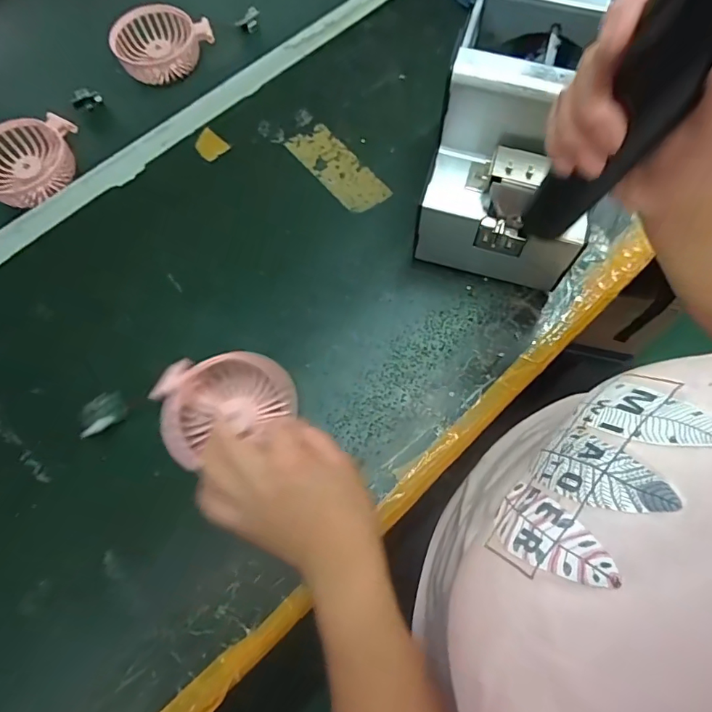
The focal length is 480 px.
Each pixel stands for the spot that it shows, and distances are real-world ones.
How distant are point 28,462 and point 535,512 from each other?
37.4cm

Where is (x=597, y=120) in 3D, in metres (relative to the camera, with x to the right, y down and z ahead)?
(0.113, -0.110, 0.219)

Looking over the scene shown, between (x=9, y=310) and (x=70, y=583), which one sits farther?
(x=9, y=310)

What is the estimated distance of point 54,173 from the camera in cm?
49.5

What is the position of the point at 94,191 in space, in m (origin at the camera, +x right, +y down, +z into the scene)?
(-0.245, -0.154, 0.469)

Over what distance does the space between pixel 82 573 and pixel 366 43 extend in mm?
555

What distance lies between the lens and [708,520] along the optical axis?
0.689ft

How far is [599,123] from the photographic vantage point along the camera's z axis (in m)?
0.219

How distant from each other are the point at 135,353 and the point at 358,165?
265 millimetres

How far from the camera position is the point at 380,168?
1.516 ft

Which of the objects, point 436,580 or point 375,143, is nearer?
point 436,580

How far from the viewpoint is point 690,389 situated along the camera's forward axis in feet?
0.848

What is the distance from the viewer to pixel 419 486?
0.365m

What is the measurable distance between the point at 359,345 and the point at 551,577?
22.9cm

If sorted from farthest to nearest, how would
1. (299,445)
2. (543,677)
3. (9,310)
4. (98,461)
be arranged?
(9,310), (98,461), (299,445), (543,677)

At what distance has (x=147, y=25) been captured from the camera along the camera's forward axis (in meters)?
0.548

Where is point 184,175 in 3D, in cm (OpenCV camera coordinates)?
(-16.1, -17.1, 46.8)

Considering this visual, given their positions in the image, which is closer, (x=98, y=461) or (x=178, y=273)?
(x=98, y=461)

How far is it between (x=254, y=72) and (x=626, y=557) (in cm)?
55.3

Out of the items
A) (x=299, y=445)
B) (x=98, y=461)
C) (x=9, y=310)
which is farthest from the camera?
(x=9, y=310)

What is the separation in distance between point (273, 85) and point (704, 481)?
507 mm

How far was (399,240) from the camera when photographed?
43.7 cm

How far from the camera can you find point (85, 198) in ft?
1.530
